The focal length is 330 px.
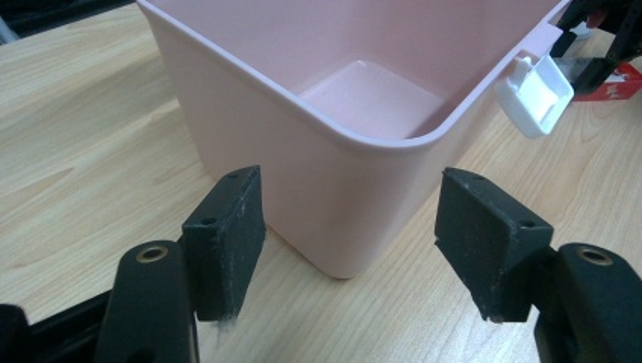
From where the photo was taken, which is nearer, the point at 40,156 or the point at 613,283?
the point at 613,283

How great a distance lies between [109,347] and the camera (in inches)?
1.87

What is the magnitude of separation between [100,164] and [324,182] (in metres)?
0.199

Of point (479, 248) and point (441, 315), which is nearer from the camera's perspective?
point (479, 248)

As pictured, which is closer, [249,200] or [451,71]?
[249,200]

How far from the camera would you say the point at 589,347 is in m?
0.050

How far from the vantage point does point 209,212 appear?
7.6cm

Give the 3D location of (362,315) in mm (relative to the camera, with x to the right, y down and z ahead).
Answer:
(25, 78, 189)

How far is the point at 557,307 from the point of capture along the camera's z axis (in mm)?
64

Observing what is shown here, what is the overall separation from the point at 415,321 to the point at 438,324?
0.52 inches

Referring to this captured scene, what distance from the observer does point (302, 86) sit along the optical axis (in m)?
0.303

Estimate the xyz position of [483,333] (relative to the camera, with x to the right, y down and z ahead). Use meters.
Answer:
(0.094, 0.088, 0.187)

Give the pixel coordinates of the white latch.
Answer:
(533,94)

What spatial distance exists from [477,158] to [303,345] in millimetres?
199

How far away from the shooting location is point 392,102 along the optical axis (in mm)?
306

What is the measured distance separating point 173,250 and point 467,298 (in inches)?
7.33

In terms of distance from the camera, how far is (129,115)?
273 mm

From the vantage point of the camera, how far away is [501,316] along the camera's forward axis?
7.8 cm
